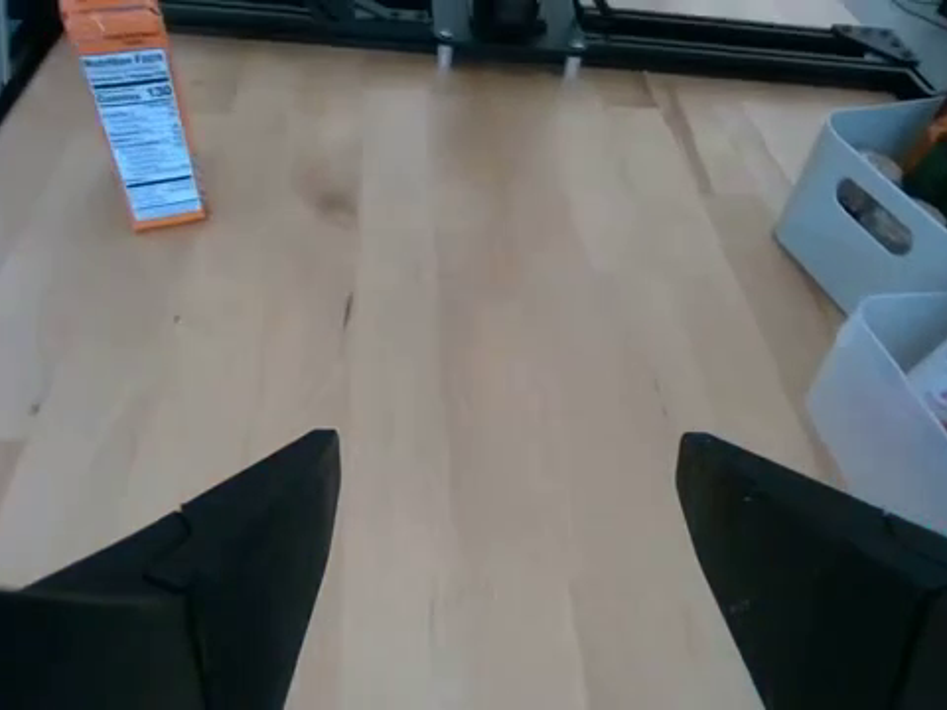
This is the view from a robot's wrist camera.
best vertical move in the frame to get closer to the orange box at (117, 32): up
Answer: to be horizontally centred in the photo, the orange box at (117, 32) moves right.
